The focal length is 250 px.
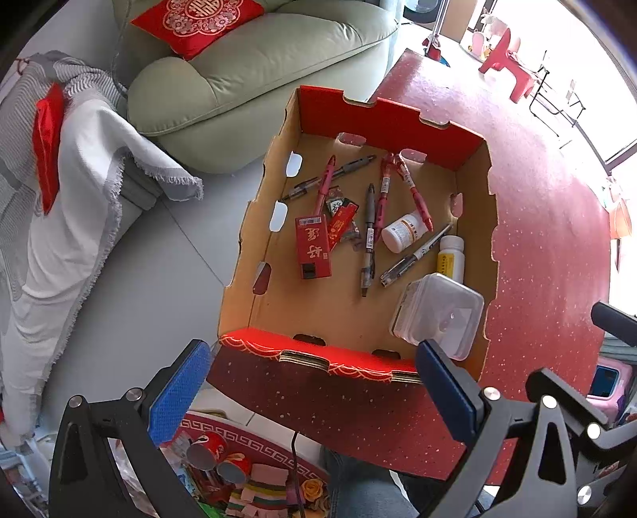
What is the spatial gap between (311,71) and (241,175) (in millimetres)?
488

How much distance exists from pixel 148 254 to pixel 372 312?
37.77 inches

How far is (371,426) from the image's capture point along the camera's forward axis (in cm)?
25.5

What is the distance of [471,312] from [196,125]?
729mm

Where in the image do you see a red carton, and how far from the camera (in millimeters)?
[313,247], 263 millimeters

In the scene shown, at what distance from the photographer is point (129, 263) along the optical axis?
33.18 inches

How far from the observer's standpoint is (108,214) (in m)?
0.533

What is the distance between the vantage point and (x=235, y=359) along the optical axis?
27.2 centimetres

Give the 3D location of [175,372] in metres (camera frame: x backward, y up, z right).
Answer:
(-0.078, -0.038, -0.053)

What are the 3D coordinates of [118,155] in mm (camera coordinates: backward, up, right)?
(-469, 326, -548)

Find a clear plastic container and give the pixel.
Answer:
[438,313]

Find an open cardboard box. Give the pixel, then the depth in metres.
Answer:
(354,314), 0.275 metres

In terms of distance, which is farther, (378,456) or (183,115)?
(183,115)

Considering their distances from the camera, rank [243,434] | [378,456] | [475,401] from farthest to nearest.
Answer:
[243,434], [378,456], [475,401]

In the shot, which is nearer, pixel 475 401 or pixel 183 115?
pixel 475 401

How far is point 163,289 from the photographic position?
0.836m

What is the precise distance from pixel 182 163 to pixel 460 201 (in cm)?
74.6

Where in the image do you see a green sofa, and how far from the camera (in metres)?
(259,80), 0.520 metres

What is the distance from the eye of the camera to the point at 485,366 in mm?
262

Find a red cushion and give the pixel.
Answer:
[198, 20]

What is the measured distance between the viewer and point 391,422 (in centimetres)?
25.5

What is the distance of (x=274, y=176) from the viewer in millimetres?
252
